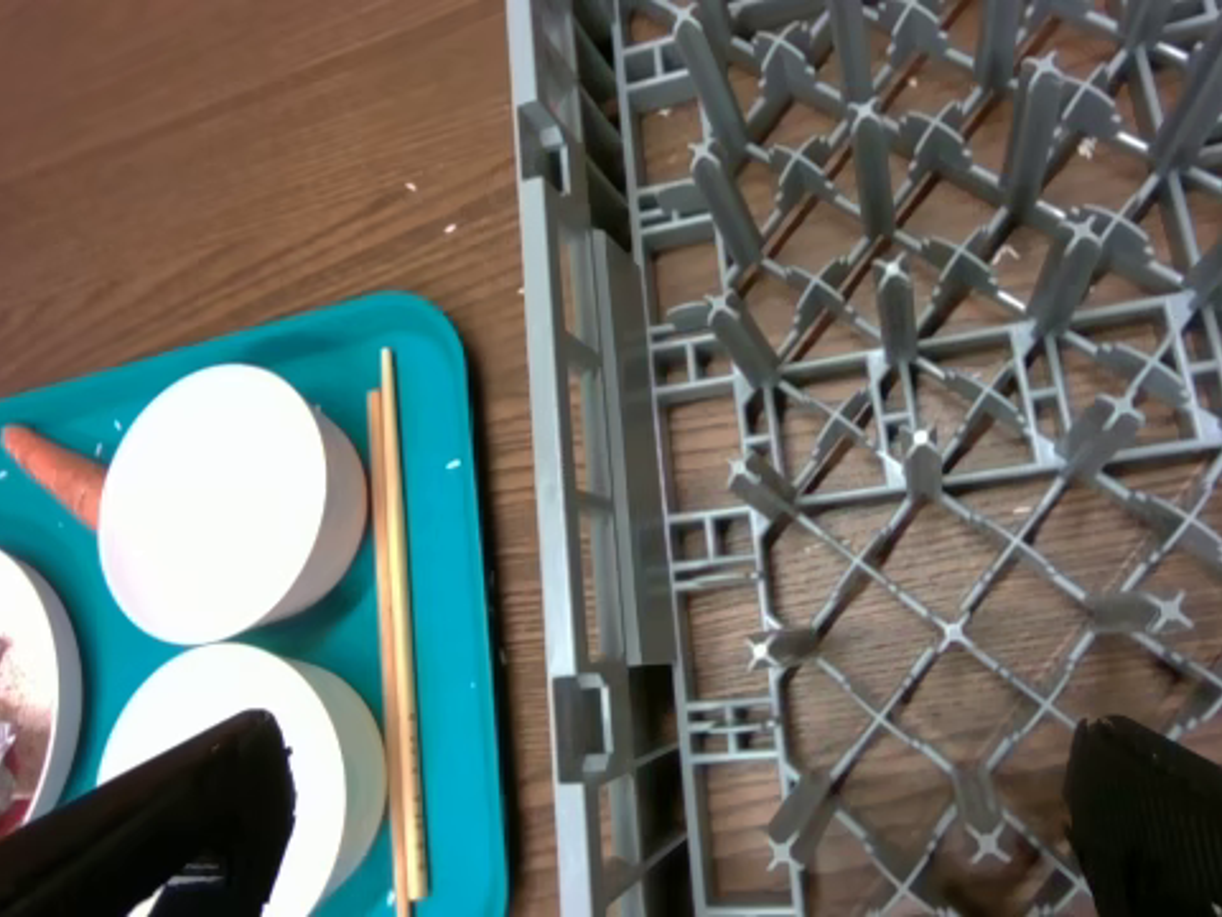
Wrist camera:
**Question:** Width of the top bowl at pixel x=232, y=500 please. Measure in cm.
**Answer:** About 12.2 centimeters

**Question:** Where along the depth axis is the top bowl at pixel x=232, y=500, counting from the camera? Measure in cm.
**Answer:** About 38.9 centimeters

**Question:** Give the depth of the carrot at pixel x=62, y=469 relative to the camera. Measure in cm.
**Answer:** About 41.3 centimeters

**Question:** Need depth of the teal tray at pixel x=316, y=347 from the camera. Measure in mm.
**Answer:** About 406 millimeters

